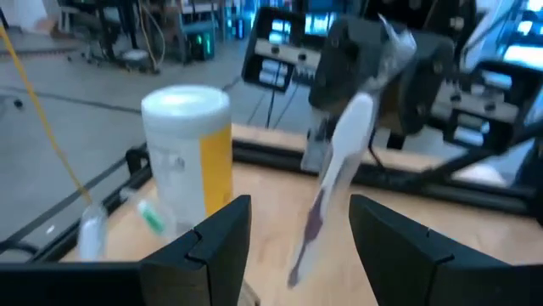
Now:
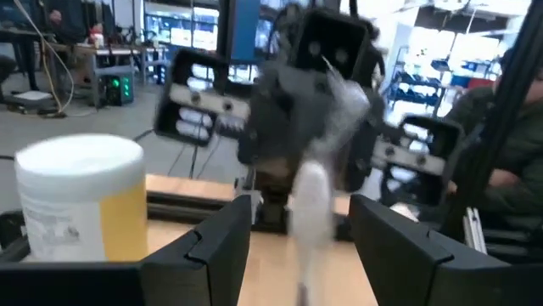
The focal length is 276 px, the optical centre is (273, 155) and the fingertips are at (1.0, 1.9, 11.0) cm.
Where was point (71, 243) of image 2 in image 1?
[179, 171]
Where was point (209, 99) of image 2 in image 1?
[286, 51]
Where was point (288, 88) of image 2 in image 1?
[356, 38]
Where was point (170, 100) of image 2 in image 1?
[254, 53]
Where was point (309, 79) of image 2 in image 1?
[377, 29]
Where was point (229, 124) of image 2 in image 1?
[303, 72]
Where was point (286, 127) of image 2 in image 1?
[351, 73]
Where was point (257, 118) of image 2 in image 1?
[326, 66]
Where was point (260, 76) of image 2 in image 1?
[332, 28]
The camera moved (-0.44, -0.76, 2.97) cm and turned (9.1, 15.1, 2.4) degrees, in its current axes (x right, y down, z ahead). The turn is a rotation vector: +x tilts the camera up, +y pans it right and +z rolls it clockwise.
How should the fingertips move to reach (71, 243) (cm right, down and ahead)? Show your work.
Same point in image 1: (179, 171)
Lens distortion: small, but there's too little parallax to triangulate reliably
Estimated depth ≈ 24.8 cm
Right of the camera ≈ -18.4 cm
Down from the camera ≈ 8.0 cm
Offset = (right, down, depth) − fingertips = (-18.4, 8.0, 24.8) − (1.0, 1.9, 11.0) = (-19.4, 6.1, 13.8) cm
Between the fingers? no
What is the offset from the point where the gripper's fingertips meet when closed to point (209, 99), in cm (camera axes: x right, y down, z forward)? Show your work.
Same point in image 1: (286, 51)
Lens distortion: small
With the camera's turn undone = (286, 51) rotated by (-9.1, -15.1, -2.4) degrees = (210, 98)
Disparity in x = 210 − 209 = 1 px, too small to triangulate
Estimated depth ≈ 17.0 cm
Right of the camera = (x − centre x) × depth ÷ focal length = (209 − 273) × 17.0 ÷ 276 = -3.9 cm
Down from the camera = (y − centre y) × depth ÷ focal length = (99 − 155) × 17.0 ÷ 276 = -3.4 cm
Offset = (right, down, depth) − fingertips = (-3.9, -3.4, 17.0) − (1.0, 1.9, 11.0) = (-4.9, -5.3, 6.0) cm
Between the fingers? no
